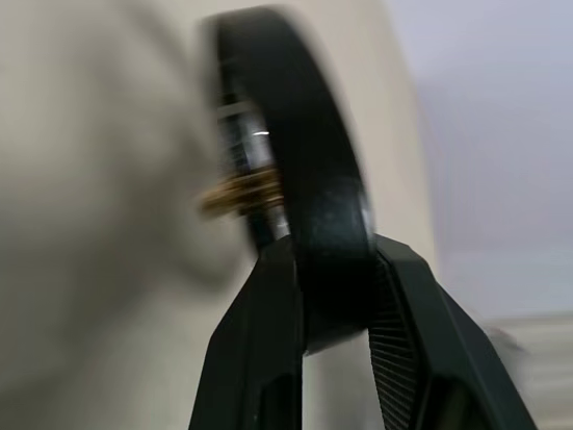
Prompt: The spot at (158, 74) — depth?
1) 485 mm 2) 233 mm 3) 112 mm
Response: 3) 112 mm

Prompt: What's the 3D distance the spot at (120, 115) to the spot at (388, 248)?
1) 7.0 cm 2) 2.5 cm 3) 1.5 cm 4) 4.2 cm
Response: 1) 7.0 cm

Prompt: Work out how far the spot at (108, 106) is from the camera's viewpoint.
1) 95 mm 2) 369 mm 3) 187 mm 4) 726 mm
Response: 1) 95 mm

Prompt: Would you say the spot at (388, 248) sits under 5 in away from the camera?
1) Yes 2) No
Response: 1) Yes

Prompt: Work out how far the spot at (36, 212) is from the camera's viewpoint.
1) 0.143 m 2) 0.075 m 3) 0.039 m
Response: 2) 0.075 m

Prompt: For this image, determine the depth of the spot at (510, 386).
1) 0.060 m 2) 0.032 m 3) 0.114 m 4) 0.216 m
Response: 1) 0.060 m

